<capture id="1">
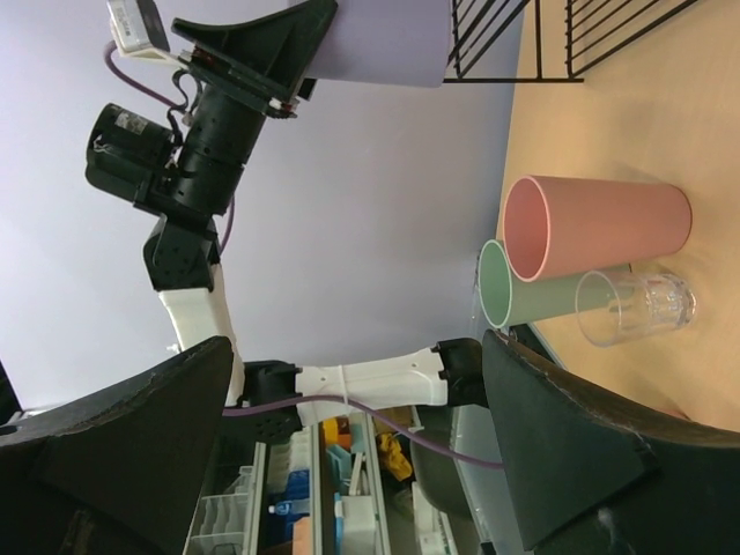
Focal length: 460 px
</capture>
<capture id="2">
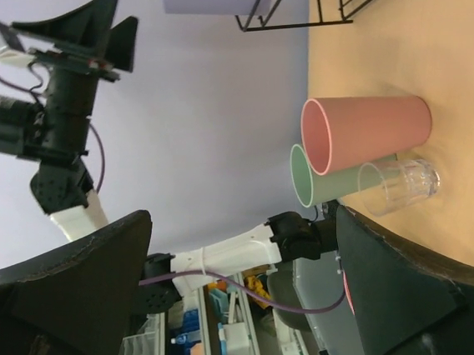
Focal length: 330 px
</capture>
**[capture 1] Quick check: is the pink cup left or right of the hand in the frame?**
right

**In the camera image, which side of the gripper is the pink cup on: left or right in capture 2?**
right

